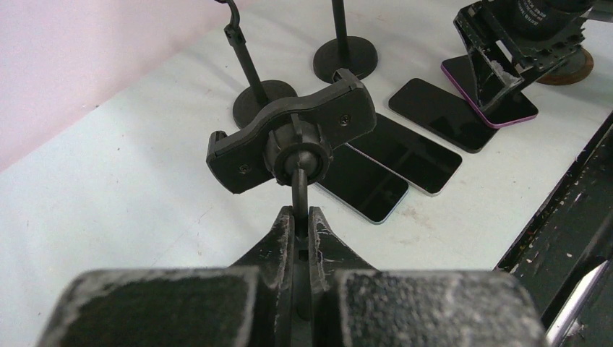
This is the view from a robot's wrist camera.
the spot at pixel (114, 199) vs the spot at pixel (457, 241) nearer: The spot at pixel (457, 241).
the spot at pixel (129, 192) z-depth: 19.0 inches.
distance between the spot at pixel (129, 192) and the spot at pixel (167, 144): 3.9 inches.
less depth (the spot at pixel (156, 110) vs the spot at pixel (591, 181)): The spot at pixel (591, 181).
